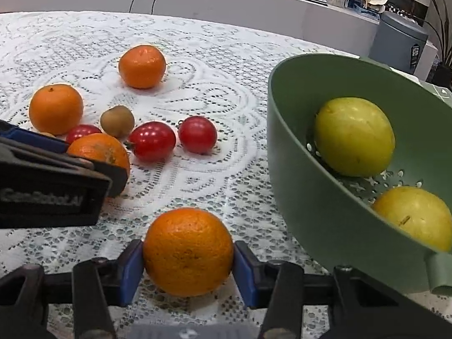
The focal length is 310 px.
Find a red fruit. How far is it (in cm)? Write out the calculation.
Pixel: (197, 132)
Endpoints: (178, 135), (217, 135)
Apparent span = 217 - 178 = 39 px
Physical span ~ 2.9 cm
Depth = focal length * physical span / apparent span = 310 * 2.9 / 39 = 23.1 cm
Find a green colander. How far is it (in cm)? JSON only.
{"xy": [440, 154], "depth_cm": 20.5}
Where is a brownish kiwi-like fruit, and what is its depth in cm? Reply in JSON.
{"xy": [118, 121], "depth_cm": 24.2}
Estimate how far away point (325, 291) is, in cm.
8.9
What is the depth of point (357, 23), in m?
1.25
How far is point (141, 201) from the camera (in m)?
0.21
